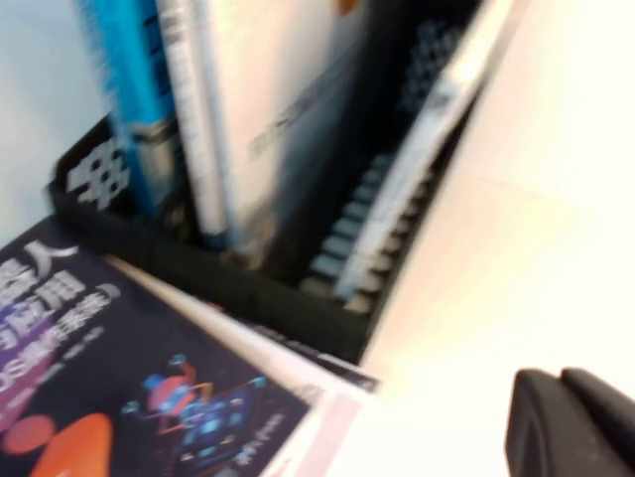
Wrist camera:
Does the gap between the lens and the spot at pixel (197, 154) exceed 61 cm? no
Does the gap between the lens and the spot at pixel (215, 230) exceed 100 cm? no
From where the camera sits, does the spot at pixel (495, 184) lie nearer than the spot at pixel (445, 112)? no
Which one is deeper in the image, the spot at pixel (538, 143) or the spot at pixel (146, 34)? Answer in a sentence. Between the spot at pixel (146, 34) and the spot at pixel (538, 143), the one lying at greater depth is the spot at pixel (538, 143).
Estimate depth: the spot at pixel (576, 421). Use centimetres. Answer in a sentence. The camera is separated from the spot at pixel (576, 421) by 9.3 cm.
